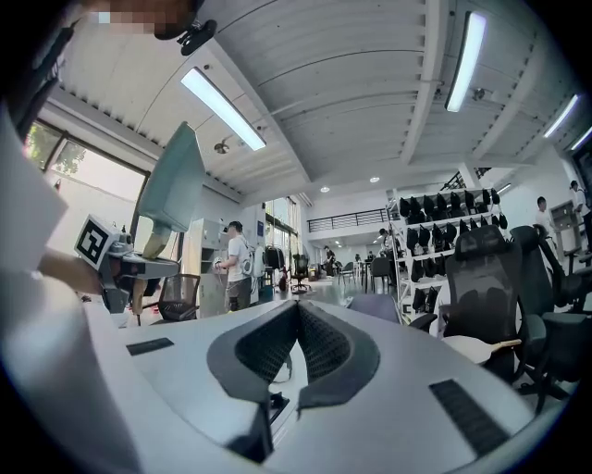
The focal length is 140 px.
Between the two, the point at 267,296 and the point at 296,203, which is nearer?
the point at 267,296

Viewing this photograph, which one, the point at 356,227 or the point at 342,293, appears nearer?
the point at 342,293

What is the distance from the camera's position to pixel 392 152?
214.5 cm

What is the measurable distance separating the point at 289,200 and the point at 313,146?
10.219 feet

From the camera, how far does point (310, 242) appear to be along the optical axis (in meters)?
5.18

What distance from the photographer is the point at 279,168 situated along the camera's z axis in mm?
2662

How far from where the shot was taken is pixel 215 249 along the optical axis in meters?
2.19

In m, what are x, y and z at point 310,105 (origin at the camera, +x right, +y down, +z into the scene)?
(0.161, -1.600, 1.400)

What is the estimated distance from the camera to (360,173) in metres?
2.52

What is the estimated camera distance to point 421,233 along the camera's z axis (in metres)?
1.48

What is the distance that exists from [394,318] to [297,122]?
2360 mm

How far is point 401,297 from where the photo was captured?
173.6cm

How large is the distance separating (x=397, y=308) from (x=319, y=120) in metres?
2.26

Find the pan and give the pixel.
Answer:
[176, 184]

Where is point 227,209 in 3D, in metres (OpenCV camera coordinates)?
(-1.705, -0.548, 3.163)

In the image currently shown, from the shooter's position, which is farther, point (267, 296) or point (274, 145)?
point (267, 296)

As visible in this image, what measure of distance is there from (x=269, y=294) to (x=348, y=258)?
3215 mm

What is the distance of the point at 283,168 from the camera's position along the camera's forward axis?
266.9cm
